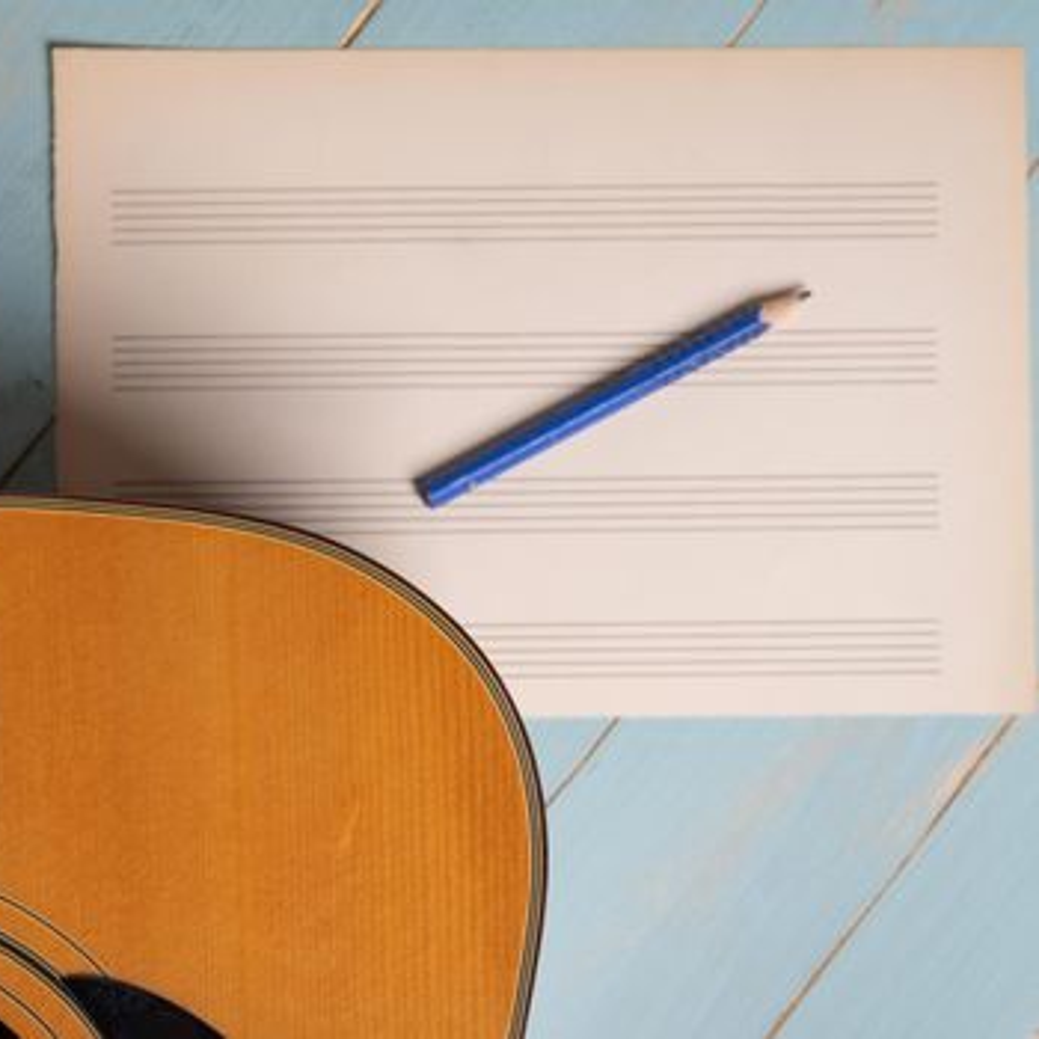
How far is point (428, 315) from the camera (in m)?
0.933
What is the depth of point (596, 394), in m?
0.926
